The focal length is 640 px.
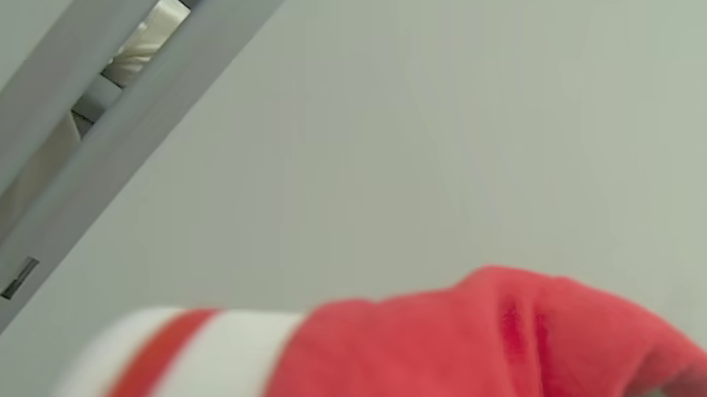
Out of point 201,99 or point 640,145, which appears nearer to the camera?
point 201,99

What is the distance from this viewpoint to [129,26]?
1.524 ft

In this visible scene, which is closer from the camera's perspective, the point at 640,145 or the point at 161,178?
the point at 161,178

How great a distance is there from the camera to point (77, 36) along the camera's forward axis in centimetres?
45.8

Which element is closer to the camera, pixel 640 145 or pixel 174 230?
pixel 174 230

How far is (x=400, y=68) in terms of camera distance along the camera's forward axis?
51.2 cm

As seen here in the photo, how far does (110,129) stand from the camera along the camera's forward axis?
484 mm

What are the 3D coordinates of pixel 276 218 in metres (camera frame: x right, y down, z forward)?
(-0.057, 0.017, 0.531)

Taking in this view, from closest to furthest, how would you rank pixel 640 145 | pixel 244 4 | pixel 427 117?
pixel 244 4, pixel 427 117, pixel 640 145

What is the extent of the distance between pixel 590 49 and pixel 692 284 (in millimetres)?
342

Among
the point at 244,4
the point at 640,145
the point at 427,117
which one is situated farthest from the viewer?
the point at 640,145

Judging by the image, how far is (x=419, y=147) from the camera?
0.539 metres

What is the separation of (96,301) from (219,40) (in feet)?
0.689

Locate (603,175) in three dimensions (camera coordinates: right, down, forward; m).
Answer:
(0.243, -0.025, 0.600)

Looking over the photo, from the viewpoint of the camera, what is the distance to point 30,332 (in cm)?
51.5

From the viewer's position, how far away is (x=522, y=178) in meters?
0.577

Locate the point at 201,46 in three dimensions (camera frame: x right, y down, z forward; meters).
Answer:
(-0.096, -0.100, 0.478)

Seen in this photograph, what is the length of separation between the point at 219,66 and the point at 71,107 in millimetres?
95

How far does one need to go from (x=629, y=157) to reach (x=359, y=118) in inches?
10.89

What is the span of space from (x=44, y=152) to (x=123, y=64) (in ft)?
0.253

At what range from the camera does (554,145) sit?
1.880 feet

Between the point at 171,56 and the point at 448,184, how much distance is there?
0.227 m

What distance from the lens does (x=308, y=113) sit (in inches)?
19.99
